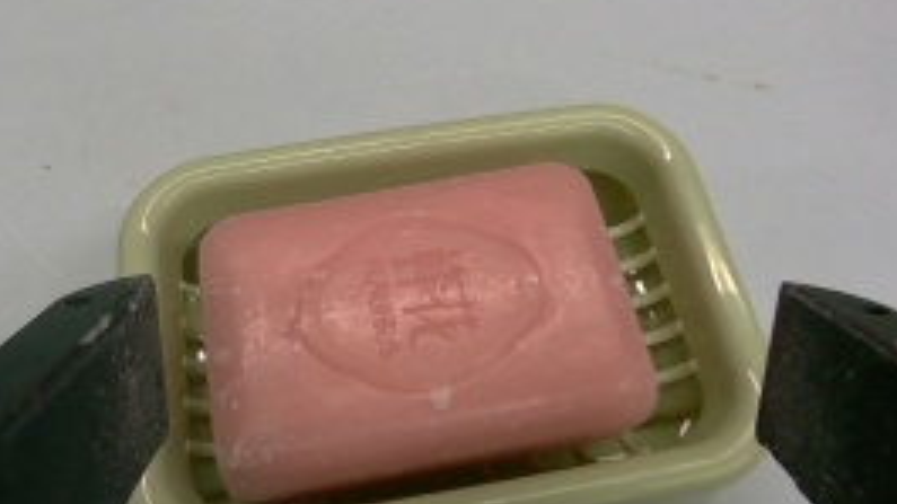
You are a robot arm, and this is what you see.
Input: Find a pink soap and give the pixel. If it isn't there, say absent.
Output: [418, 326]
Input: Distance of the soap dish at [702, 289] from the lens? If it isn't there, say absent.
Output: 145 millimetres
